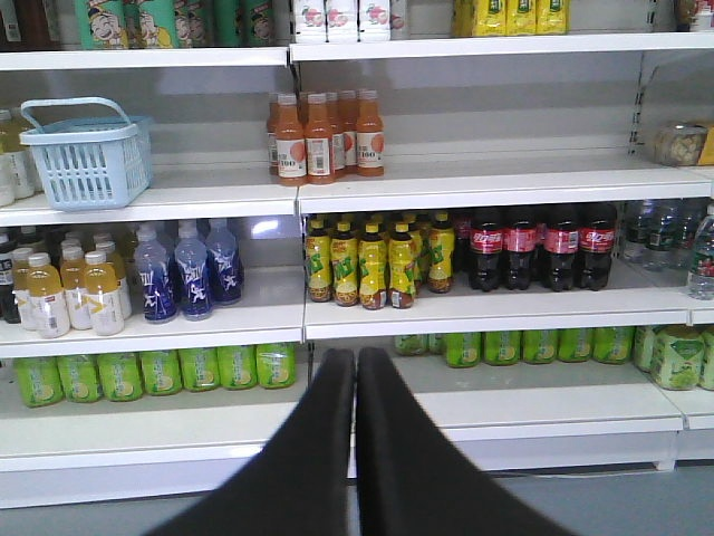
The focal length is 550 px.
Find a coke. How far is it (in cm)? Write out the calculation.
Position in the image: (486, 228)
Endpoints: (470, 248), (501, 249)
Size in pixels = √((501 − 470)² + (249 − 248)²) = 31 px
True size ≈ 7.5 cm
Distance from the camera = focal length × true size / size in pixels = 550 × 7.5 / 31 = 133.1 cm
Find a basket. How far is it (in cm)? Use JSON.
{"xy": [93, 161], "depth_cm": 97.8}
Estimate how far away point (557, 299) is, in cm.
133.9
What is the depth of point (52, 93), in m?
1.203
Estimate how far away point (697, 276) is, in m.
1.303
